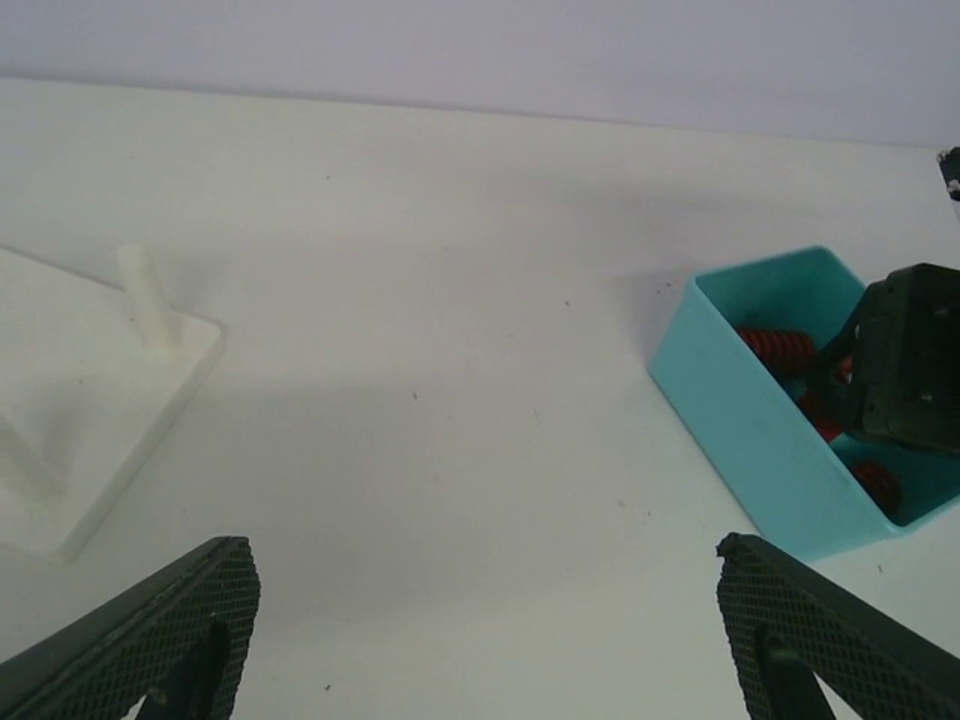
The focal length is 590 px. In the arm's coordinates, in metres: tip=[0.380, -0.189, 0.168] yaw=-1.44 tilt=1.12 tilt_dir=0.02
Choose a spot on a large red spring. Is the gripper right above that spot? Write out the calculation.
Large red spring: at (878, 480)
Going straight down, the gripper lands at: (392, 713)
Error right in the image ≈ 0.225 m
Error up in the image ≈ 0.097 m
Image right, in the arm's axes = (cos(yaw), sin(yaw)) = (cos(-1.44), sin(-1.44)) = (0.130, -0.991)
Image up, in the arm's axes = (-sin(yaw), cos(yaw)) = (0.991, 0.130)
Move = error right * image right + error up * image up = 0.225 * (0.130, -0.991) + 0.097 * (0.991, 0.130) = (0.125, -0.210) m
New position = tip + move = (0.380, -0.189) + (0.125, -0.210) = (0.505, -0.399) m
Distance to move = sqrt(0.125^2 + (-0.210)^2) = 0.244 m
Lined up (within 0.02 m)? 0.244 >= 0.02, so no
